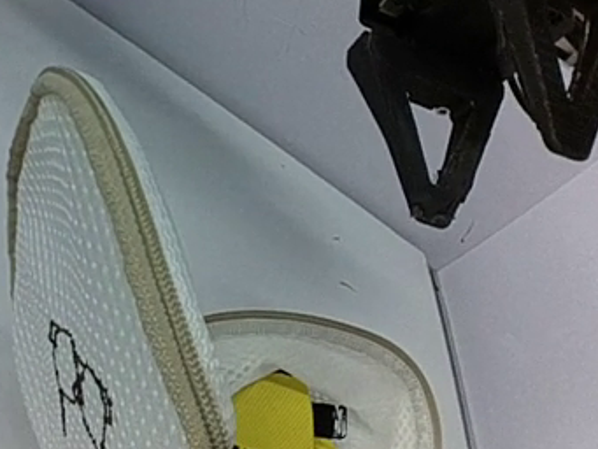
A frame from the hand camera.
Question: Q: distance between point [556, 132] and point [313, 435] in cm?
Answer: Approx. 21.2 centimetres.

Question: I'd like the distance from the camera to point [313, 435]. In cm, please.
Answer: Approx. 30.3 centimetres.

Question: From the camera's point of view, is point [556, 132] or point [391, 356] farther away?
Answer: Point [391, 356].

Question: I need to know: is point [221, 32] over 88 centimetres from the camera? Yes or no?
Answer: No.

